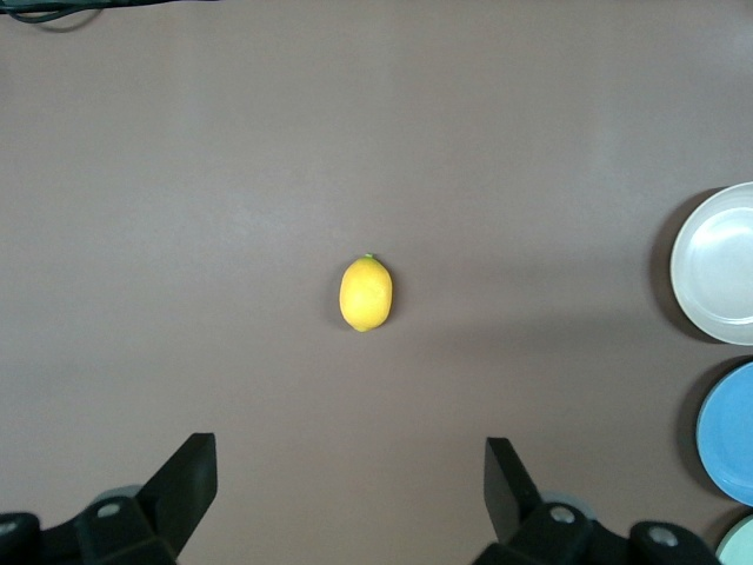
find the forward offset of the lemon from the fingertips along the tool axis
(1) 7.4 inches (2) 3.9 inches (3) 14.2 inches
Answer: (3)
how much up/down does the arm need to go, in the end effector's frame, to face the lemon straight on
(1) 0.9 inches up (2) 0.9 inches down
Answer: (1)
